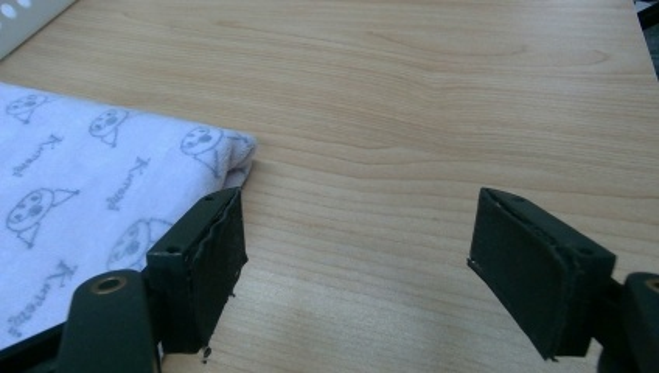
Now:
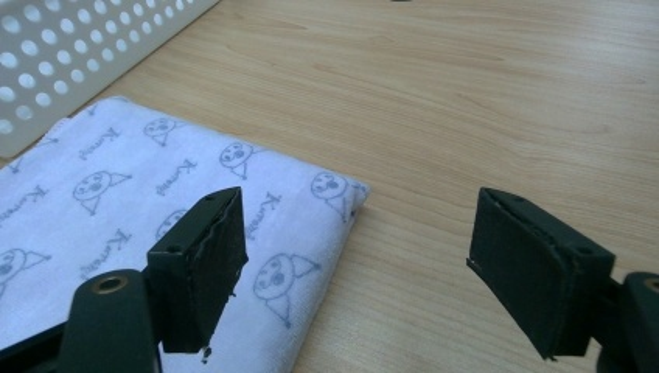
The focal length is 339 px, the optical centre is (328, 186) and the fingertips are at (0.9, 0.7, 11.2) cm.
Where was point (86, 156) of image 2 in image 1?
out of view
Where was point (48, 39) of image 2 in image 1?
out of view
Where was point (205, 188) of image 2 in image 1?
[70, 163]
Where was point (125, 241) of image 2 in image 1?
out of view
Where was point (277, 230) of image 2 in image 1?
[140, 196]
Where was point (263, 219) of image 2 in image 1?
[130, 187]
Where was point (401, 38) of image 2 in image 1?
out of view
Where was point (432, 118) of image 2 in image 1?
[340, 61]
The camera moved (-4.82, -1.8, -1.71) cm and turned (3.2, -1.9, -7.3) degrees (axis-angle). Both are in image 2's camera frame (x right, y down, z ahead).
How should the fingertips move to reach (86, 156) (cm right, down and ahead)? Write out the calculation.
Same point in image 1: out of view, so can't triangulate
Estimated depth ≈ 19.3 cm
Right of the camera ≈ -14.0 cm
Down from the camera ≈ -1.7 cm
From the fingertips = (right, down, depth) - fingertips = (-14.0, -1.7, 19.3) - (0.9, 0.7, 11.2) = (-14.9, -2.4, 8.1) cm
If I closed now, would that point be between the fingertips? no
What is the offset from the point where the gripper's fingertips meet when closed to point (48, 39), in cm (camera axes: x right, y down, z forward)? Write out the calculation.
Same point in image 1: out of view, so can't triangulate
Estimated depth ≈ 22.6 cm
Right of the camera ≈ -18.8 cm
Down from the camera ≈ -9.9 cm
From the fingertips = (right, down, depth) - fingertips = (-18.8, -9.9, 22.6) - (0.9, 0.7, 11.2) = (-19.7, -10.6, 11.4) cm
If I closed now, would that point be between the fingertips? no
